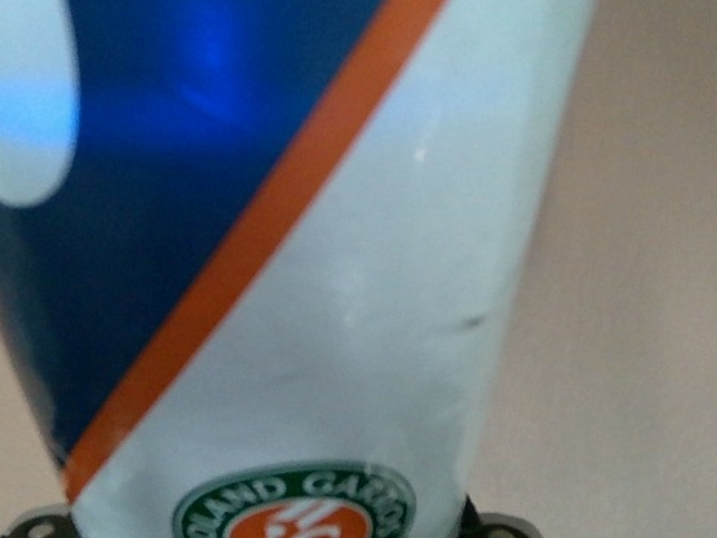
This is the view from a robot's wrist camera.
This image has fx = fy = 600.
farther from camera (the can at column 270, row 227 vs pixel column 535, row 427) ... pixel column 535, row 427
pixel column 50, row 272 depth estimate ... 9.2 cm
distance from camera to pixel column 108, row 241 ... 8.8 cm
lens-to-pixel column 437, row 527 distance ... 9.9 cm
